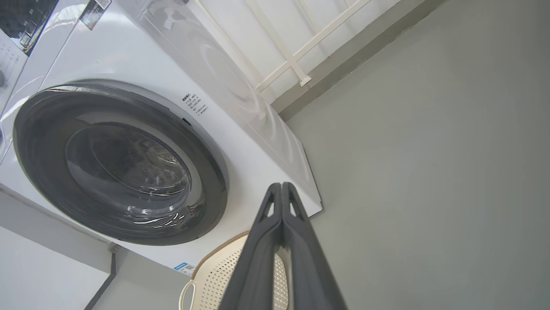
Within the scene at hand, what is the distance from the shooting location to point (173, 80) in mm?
377

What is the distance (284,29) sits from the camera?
94.9 cm

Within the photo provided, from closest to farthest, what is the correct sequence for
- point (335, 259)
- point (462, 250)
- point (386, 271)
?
1. point (462, 250)
2. point (386, 271)
3. point (335, 259)

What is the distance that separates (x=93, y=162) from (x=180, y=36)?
1.227 ft

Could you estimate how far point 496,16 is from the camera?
0.611 m

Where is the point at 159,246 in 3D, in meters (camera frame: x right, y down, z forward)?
(-0.354, 0.286, 0.636)

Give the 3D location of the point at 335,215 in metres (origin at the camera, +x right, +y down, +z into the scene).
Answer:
(0.162, 0.167, 0.560)

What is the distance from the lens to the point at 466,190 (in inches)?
15.41

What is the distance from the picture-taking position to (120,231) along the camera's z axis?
0.552 metres

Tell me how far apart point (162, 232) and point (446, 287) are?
623mm

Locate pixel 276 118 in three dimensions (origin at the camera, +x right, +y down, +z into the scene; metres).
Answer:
(0.005, -0.114, 0.694)

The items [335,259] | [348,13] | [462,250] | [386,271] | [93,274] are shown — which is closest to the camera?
[462,250]

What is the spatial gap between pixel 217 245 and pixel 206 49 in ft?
1.834

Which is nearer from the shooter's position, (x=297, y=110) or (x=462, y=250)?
(x=462, y=250)

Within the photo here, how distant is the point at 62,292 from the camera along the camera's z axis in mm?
1217

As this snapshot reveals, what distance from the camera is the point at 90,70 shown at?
359mm

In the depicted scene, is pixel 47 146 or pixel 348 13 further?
pixel 348 13

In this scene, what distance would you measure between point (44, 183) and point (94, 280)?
126.7cm

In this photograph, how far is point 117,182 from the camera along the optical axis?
55.0cm

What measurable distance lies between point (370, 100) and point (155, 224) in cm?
80.8

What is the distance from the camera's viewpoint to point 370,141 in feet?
2.121

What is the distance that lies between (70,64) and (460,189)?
758mm

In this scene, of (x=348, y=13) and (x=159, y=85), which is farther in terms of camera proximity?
(x=348, y=13)
